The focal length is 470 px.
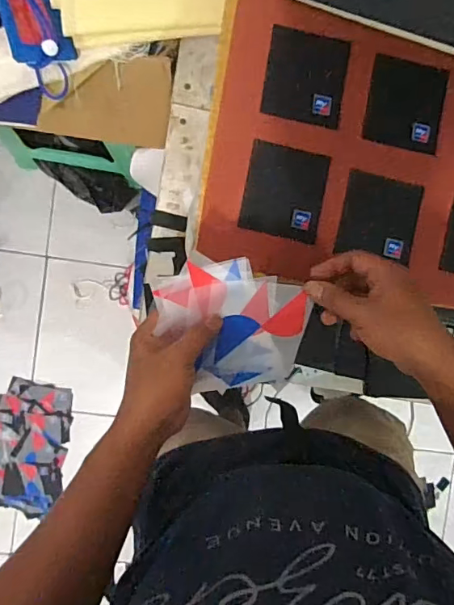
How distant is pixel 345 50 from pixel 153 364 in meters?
0.407

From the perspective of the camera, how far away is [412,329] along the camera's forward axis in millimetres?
386

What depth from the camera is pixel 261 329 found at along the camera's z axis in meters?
0.446

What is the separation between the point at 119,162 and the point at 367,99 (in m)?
0.689

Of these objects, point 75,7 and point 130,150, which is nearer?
point 75,7

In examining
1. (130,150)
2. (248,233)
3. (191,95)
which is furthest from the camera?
(130,150)

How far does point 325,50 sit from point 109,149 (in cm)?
66.3

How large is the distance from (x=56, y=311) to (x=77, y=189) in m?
0.315

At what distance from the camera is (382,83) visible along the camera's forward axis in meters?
0.536

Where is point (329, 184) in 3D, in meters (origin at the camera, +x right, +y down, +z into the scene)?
(0.115, -0.132, 0.533)

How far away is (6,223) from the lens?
1231 mm

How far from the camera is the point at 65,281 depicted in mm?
1236

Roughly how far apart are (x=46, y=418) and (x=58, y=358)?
0.521 ft

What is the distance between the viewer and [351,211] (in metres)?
0.533

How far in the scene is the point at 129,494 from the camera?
0.374 meters

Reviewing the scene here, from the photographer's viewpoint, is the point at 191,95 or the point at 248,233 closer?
the point at 248,233

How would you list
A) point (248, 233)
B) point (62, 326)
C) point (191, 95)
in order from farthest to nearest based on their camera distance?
point (62, 326) > point (191, 95) > point (248, 233)

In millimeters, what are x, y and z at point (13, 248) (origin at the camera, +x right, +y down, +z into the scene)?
(-547, -138, 1234)

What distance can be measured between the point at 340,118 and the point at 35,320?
3.187 feet

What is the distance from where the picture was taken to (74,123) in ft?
2.125

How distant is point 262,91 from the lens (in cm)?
52.5

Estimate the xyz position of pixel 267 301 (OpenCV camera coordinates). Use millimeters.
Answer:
(38, 0, 442)

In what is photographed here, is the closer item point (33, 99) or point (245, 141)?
point (245, 141)
